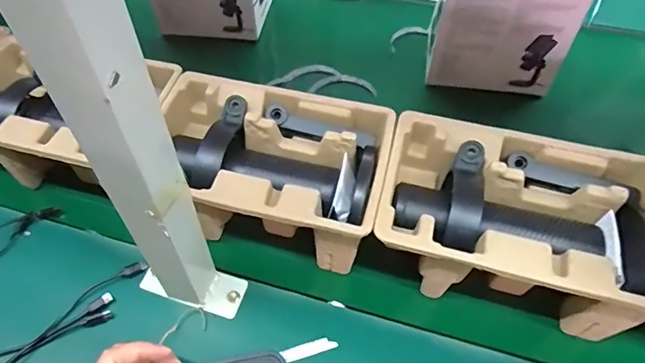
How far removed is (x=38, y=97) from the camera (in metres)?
0.479

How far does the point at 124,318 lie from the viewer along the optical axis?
440mm

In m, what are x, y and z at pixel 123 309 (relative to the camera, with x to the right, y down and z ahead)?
(-0.192, 0.122, 0.442)

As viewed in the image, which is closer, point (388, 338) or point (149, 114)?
point (149, 114)

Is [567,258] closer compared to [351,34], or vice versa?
[567,258]

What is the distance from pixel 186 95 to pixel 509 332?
1.285ft

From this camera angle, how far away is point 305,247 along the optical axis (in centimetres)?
50.2

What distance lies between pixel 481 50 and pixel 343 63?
0.348 meters

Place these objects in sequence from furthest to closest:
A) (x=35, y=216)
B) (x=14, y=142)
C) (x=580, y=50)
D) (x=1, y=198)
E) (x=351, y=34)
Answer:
(x=351, y=34)
(x=580, y=50)
(x=1, y=198)
(x=35, y=216)
(x=14, y=142)

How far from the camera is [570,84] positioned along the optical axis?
0.768 metres

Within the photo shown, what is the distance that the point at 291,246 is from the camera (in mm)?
502

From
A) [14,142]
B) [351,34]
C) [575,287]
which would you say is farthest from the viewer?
[351,34]

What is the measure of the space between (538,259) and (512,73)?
296 mm

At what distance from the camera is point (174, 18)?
647 mm

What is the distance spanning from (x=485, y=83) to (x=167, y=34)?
443mm

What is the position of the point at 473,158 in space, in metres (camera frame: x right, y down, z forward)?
(0.136, -0.021, 0.438)

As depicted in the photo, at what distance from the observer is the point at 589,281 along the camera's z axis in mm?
366

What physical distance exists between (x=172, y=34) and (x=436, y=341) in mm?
534

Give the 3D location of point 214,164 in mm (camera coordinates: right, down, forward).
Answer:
(-104, -16, 440)

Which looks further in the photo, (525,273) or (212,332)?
(212,332)

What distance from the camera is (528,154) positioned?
443 mm

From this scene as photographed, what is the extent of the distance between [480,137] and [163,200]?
29.3cm

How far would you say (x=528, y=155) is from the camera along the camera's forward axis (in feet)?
1.460
